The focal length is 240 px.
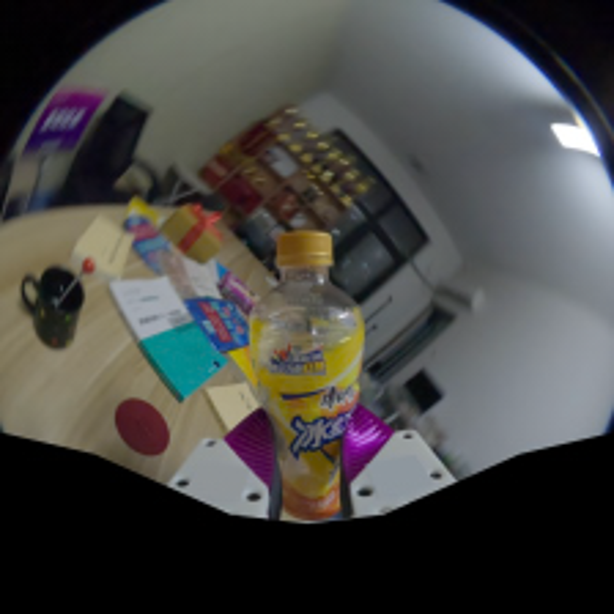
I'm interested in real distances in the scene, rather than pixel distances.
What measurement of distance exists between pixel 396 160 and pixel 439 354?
2.924 m

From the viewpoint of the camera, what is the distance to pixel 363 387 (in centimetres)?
226.3

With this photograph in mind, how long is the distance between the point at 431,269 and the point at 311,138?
2835 mm

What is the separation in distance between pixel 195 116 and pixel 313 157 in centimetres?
175.6

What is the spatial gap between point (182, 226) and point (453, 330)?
3260mm

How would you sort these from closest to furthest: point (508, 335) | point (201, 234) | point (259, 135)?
point (201, 234)
point (508, 335)
point (259, 135)

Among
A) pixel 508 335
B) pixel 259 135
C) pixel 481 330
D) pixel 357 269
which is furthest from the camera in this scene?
pixel 357 269

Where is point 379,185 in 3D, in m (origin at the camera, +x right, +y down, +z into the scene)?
(1.096, -1.827, 3.185)

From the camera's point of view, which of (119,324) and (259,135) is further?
(259,135)

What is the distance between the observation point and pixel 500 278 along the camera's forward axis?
2.632 meters

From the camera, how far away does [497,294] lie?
8.180 ft

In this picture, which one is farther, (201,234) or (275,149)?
(275,149)

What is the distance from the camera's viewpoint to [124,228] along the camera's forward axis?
0.496m

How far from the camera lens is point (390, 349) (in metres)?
3.979

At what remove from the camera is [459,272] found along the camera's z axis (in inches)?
140.59

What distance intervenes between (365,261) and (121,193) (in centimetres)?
327.7

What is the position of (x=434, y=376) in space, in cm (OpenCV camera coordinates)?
(153.1, 85.4, 250.5)

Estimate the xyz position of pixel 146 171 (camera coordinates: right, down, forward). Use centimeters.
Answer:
(-105.3, -88.3, 110.4)

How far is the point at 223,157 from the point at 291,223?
1360 millimetres

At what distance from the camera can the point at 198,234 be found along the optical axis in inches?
27.65

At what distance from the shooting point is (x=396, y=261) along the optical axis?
360.4cm

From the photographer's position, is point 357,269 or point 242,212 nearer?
point 242,212

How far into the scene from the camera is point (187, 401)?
14.34 inches
